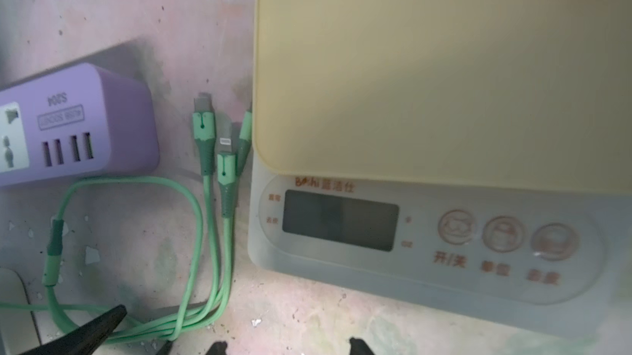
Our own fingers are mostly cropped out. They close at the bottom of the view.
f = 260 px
fingertip proximity the purple power strip near (x=77, y=116) or the white plug block near (x=3, y=119) = purple power strip
